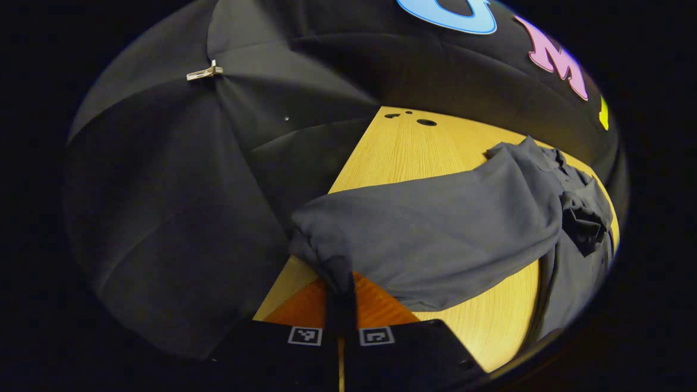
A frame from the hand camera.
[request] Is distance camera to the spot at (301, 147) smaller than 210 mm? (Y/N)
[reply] N
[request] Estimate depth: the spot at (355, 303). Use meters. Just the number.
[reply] 0.094
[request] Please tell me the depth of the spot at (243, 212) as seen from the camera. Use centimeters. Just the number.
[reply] 46.6
